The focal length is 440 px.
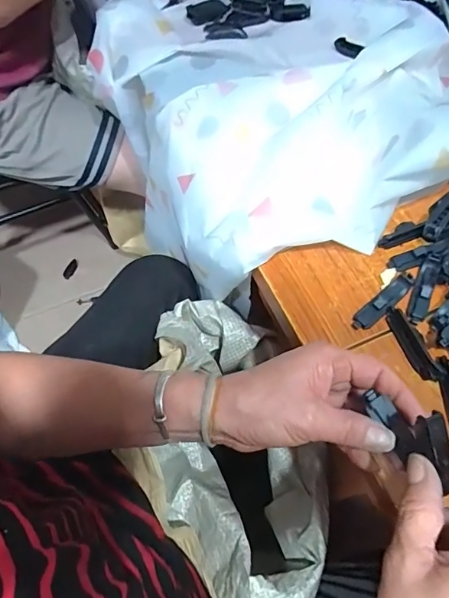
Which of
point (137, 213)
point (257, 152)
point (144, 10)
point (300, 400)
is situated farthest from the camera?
point (137, 213)

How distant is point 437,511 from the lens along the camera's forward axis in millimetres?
241

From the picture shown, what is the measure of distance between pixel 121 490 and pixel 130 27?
58.0 cm

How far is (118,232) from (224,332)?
0.598 meters

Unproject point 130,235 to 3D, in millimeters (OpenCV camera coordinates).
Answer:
(-222, -151, 1055)

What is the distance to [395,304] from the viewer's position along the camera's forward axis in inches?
16.57

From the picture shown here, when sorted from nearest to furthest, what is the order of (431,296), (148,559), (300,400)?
(300,400), (148,559), (431,296)

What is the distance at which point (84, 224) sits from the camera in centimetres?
116.1

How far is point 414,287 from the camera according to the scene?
1.394 ft

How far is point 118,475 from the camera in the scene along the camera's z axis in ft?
1.417

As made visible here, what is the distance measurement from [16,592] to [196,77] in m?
0.528

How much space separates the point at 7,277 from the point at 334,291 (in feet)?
2.955

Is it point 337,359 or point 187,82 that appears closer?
point 337,359

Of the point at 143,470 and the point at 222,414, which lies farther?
the point at 143,470

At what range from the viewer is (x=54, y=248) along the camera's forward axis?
1.122 meters

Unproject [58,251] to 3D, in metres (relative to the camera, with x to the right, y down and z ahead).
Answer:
(-0.415, -0.118, 1.115)

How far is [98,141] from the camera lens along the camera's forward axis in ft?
2.368

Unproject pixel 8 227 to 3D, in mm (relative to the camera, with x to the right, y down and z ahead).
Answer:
(-551, -183, 1141)

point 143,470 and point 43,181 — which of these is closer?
point 143,470

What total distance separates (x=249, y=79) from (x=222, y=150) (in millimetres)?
106

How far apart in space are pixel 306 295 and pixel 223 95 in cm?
26.3

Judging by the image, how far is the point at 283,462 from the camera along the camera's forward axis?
1.499 ft

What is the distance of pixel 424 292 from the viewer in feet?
1.370
